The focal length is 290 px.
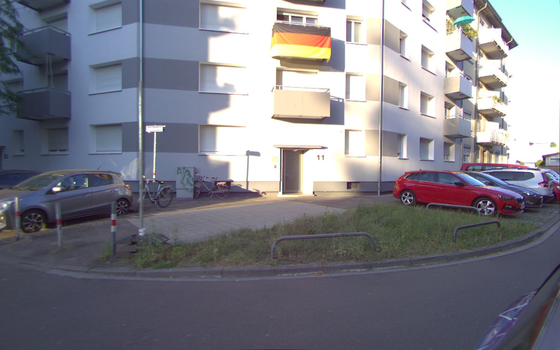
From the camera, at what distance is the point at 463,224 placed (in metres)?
6.45

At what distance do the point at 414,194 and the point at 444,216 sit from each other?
3.65m

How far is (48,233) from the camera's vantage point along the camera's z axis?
22.1 feet

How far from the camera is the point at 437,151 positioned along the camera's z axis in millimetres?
19437

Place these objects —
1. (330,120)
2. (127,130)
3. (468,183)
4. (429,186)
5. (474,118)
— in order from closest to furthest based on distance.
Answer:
(468,183)
(429,186)
(127,130)
(330,120)
(474,118)

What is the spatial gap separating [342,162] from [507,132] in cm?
2391

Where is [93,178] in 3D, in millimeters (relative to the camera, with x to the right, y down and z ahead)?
(-5349, 203, 8480)

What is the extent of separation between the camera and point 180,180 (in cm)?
1304

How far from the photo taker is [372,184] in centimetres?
1500

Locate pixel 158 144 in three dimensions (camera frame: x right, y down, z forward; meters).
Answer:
(-5.37, -1.17, 13.17)

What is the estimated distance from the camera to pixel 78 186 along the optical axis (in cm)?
883

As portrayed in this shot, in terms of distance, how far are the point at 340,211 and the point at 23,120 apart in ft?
59.8

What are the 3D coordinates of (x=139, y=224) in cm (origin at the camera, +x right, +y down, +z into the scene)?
(-367, 136, 777)

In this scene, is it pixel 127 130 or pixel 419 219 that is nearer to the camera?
pixel 419 219

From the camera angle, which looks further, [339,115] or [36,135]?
[36,135]

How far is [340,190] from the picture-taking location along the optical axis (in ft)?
48.6

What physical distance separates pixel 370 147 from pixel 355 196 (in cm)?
280

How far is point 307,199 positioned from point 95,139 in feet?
35.6

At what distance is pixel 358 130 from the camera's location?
15.2 meters

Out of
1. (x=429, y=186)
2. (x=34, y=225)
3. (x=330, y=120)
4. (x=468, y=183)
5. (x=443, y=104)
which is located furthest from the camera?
(x=443, y=104)

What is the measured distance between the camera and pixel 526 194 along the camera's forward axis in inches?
431

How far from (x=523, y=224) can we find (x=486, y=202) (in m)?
2.50

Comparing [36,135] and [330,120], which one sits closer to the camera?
[330,120]
